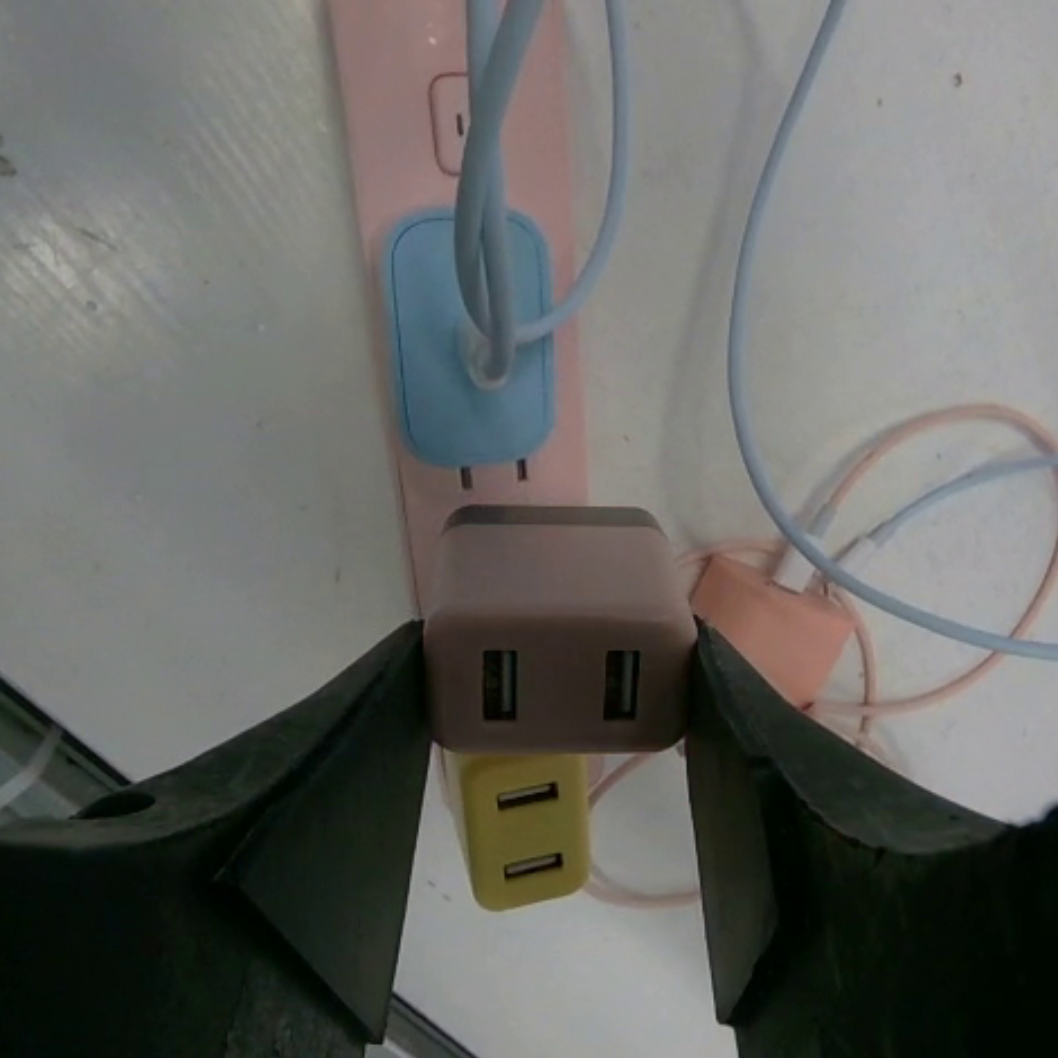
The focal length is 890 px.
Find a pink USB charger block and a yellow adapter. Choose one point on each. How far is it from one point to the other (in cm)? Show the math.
Pink USB charger block: at (559, 640), depth: about 12.8 cm
Yellow adapter: at (518, 804), depth: about 17.8 cm
Offset across the image: about 4.0 cm
Depth offset = 17.8 - 12.8 = 5.0 cm
Distance = sqrt(offset across the image^2 + depth offset^2) = sqrt(4.0^2 + 5.0^2) = 6.4 cm
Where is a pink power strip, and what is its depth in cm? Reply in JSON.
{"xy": [399, 46], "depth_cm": 16.6}
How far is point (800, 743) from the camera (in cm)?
9.2
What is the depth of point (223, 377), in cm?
20.3
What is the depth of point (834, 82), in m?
0.218
